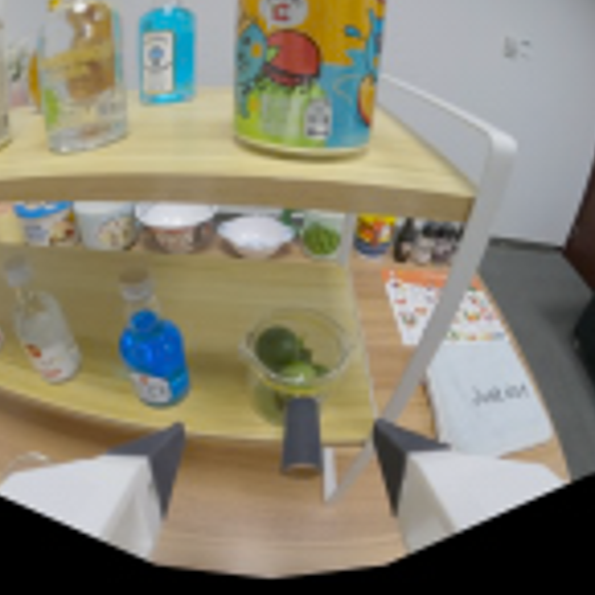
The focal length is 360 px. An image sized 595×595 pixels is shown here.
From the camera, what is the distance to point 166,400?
8.49 inches

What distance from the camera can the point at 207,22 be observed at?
1.383m

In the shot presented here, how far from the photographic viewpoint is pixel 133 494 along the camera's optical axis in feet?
0.261

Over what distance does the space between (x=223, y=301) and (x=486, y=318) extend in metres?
0.475

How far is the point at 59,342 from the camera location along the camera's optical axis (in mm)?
202

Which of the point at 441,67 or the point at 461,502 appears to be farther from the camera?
the point at 441,67

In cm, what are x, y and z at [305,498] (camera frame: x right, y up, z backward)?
(1.2, -20.9, -32.9)

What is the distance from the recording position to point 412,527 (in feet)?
0.286

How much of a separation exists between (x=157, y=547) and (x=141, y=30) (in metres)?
0.422

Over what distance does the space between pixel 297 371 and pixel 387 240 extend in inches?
19.52

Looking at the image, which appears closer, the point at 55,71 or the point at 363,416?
the point at 55,71

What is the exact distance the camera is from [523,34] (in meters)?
1.355

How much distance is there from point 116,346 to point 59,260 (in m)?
0.158

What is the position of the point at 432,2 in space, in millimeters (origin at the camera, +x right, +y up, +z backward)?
(772, 1528, -1302)

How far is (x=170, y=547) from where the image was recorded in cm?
26.5

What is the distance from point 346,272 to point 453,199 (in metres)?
0.252

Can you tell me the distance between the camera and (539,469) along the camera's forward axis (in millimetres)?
72

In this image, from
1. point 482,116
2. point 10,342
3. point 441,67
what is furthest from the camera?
point 482,116

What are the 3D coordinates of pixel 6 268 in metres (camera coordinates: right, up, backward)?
(-0.174, 0.012, -0.163)

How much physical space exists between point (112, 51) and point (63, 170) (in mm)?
53

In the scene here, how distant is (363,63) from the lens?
97 mm

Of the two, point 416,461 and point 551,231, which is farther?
point 551,231

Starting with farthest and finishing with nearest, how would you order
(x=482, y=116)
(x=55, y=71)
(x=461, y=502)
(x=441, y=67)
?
(x=482, y=116)
(x=441, y=67)
(x=55, y=71)
(x=461, y=502)
